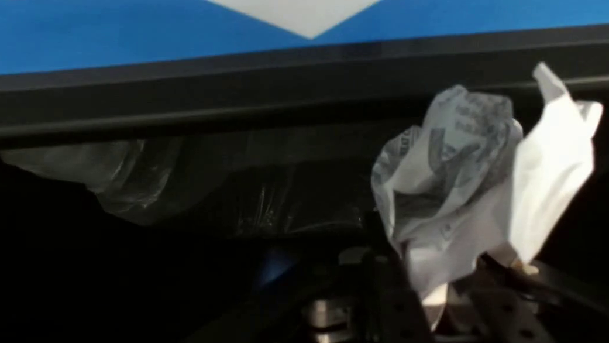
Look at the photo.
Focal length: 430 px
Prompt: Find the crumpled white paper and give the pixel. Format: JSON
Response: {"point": [477, 204]}

